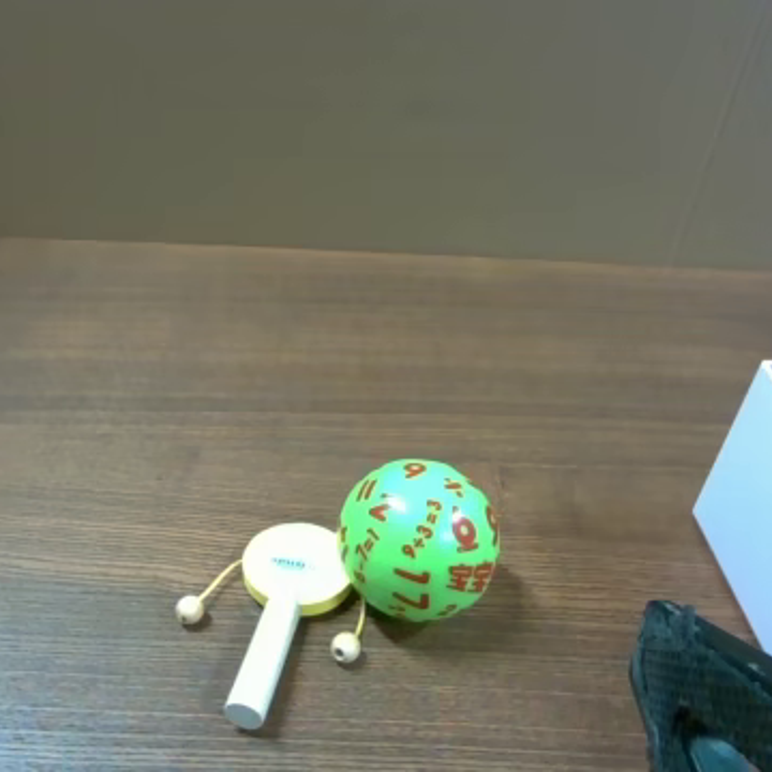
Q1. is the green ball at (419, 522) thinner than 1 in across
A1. No

